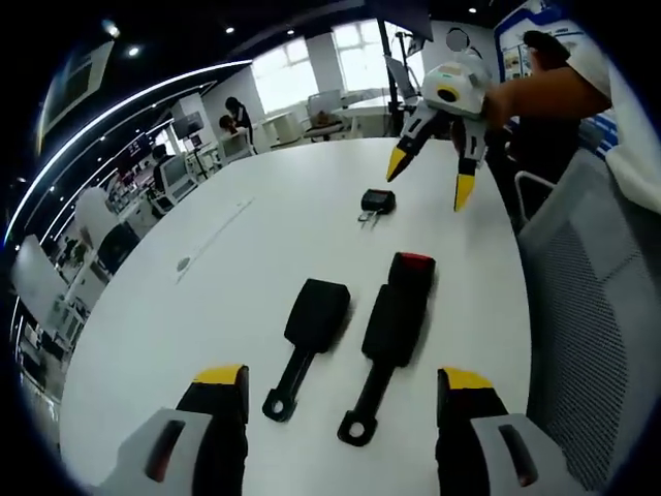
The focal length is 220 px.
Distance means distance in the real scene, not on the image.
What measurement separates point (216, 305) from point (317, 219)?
0.214 metres

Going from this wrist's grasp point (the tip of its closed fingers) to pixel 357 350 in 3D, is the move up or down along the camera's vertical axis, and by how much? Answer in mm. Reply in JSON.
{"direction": "down", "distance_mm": 25}

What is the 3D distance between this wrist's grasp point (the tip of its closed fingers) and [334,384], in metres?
0.081

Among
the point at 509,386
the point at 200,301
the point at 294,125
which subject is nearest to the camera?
the point at 509,386

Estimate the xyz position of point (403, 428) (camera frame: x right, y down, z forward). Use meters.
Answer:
(0.052, 0.135, 0.138)

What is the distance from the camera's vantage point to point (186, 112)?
127.13 inches

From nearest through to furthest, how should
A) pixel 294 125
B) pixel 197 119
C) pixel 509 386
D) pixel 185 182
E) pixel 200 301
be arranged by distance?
pixel 509 386 → pixel 200 301 → pixel 185 182 → pixel 197 119 → pixel 294 125

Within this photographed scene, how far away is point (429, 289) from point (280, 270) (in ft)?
0.644

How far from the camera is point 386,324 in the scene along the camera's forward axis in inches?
7.11

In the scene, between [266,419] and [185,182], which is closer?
[266,419]

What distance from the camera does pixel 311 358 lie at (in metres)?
0.200

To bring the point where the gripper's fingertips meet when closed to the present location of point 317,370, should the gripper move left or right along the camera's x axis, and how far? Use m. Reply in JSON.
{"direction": "left", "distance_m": 0.025}

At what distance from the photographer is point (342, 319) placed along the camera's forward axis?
223mm

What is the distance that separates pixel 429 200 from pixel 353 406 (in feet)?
1.077

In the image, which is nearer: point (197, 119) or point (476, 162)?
point (476, 162)

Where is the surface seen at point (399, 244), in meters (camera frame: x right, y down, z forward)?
(0.079, -0.026, 0.287)

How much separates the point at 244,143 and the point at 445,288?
114.15 inches

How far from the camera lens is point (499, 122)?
19.7 centimetres

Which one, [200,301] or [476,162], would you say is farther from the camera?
[200,301]

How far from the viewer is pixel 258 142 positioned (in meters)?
3.093

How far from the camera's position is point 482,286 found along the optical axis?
214 mm

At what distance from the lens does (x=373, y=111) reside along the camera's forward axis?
1644 millimetres

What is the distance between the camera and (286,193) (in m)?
0.467

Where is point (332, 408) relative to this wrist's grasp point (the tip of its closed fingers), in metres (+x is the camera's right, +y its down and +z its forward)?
(-0.011, 0.068, 0.047)

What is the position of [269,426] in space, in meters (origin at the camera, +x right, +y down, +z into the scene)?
(-0.067, 0.151, 0.155)

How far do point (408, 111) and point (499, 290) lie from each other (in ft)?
2.908

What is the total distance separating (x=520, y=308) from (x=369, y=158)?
0.491 m
